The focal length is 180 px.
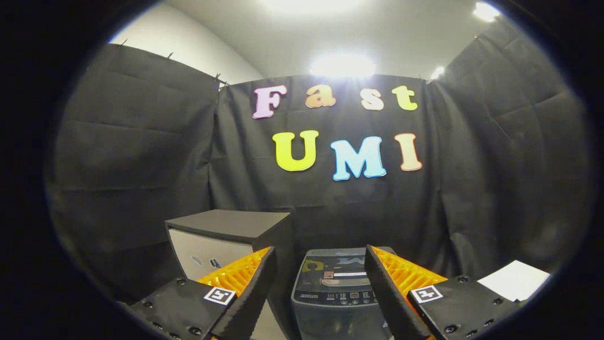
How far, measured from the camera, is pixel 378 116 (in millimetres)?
1022

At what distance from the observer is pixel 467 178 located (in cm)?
68.1

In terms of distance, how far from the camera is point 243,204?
3.456 ft

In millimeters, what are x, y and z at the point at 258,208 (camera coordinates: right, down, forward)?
(-275, 270, 1069)

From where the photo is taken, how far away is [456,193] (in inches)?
29.31

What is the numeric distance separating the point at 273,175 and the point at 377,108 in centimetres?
82.8

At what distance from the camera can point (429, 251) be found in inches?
32.62

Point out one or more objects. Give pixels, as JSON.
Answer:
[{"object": "washing machine", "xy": [337, 304]}]

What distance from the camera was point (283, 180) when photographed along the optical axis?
1.100 m

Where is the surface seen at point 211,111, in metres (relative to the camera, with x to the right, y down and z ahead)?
(-0.678, -0.491, 1.140)

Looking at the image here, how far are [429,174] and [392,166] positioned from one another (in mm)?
252

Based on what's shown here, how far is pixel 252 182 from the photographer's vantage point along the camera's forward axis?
108.5cm

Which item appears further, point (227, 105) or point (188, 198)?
point (227, 105)

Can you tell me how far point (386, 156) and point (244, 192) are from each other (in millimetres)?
896

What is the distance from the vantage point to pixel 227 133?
1.081m

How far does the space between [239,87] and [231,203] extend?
92.6 cm
